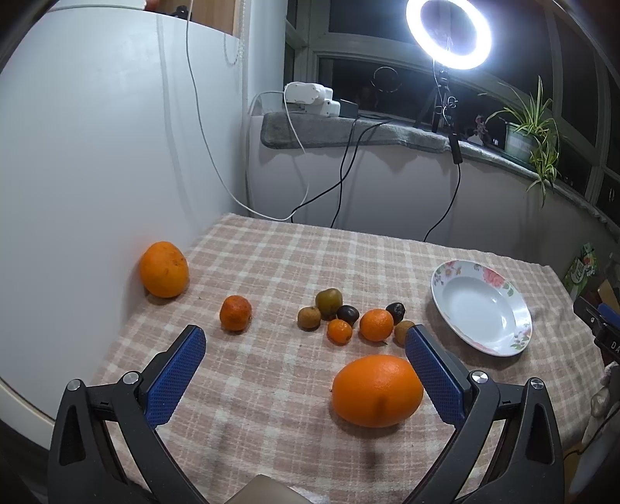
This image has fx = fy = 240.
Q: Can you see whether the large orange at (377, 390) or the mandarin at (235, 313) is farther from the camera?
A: The mandarin, it's more distant.
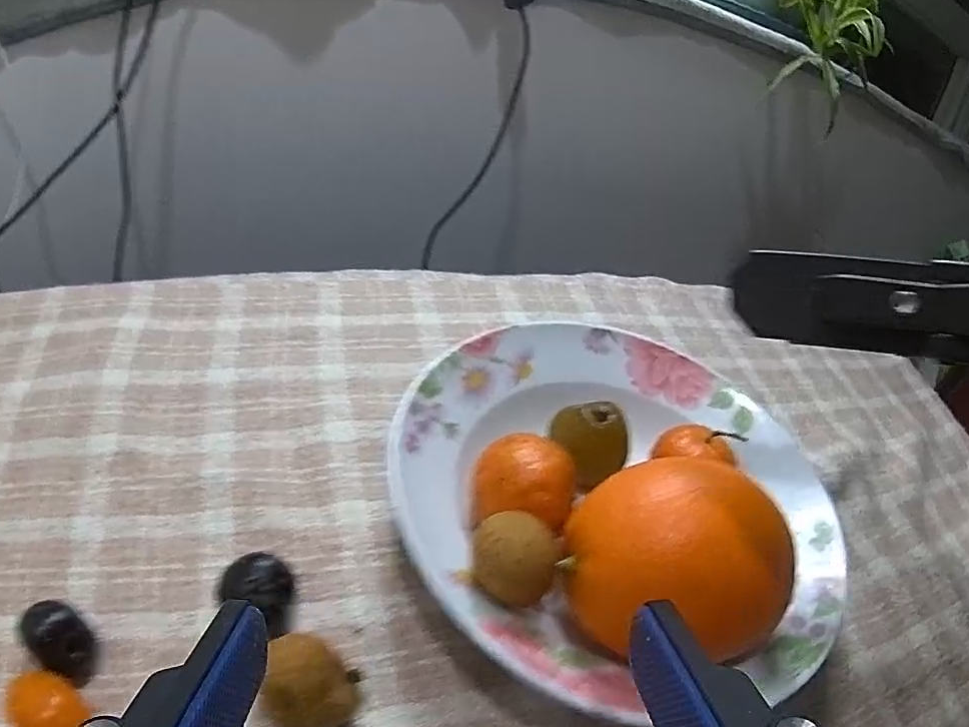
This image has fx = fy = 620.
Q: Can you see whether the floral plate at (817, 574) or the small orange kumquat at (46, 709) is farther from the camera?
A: The floral plate, it's more distant.
